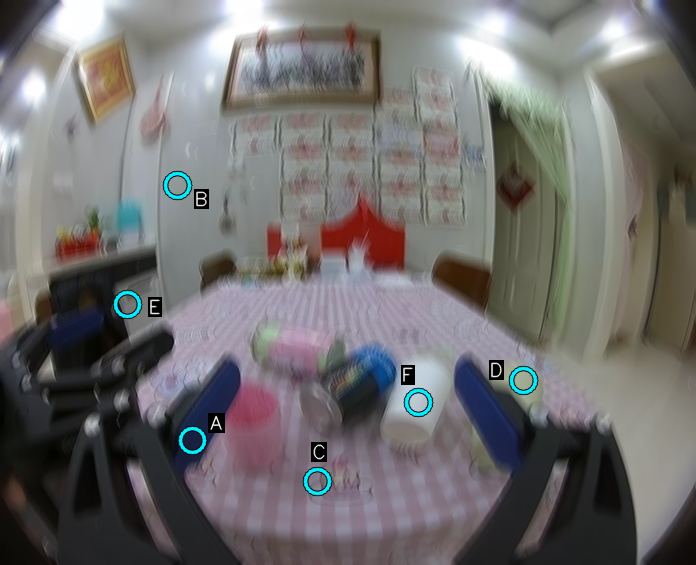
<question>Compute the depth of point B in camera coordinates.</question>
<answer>Maybe 1337 millimetres.</answer>
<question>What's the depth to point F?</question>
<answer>Approximately 237 millimetres.</answer>
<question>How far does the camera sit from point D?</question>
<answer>Estimated at 219 millimetres.</answer>
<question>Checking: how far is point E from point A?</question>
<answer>Roughly 1533 millimetres in a straight line.</answer>
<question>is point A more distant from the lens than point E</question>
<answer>no</answer>
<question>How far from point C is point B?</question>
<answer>roughly 1712 millimetres</answer>
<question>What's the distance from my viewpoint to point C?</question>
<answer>Somewhere near 196 millimetres.</answer>
